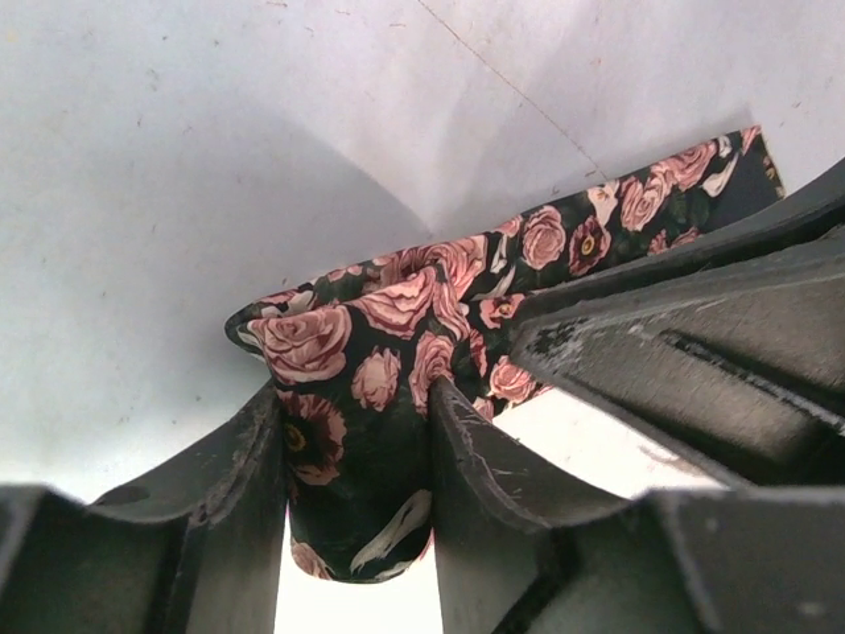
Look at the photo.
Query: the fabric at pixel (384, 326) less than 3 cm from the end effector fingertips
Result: No
